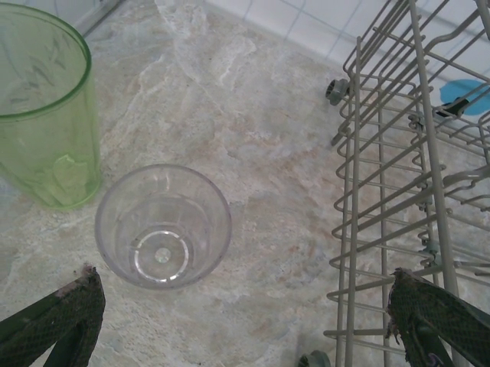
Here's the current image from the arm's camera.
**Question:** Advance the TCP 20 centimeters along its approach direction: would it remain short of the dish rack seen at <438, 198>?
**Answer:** No

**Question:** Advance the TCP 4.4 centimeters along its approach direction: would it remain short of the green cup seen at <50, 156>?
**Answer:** Yes

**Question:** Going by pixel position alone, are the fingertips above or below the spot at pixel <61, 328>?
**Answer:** Above

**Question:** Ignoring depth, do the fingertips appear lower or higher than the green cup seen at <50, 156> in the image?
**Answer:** Lower

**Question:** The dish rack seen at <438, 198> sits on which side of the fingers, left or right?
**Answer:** right

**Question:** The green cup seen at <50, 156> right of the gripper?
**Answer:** No

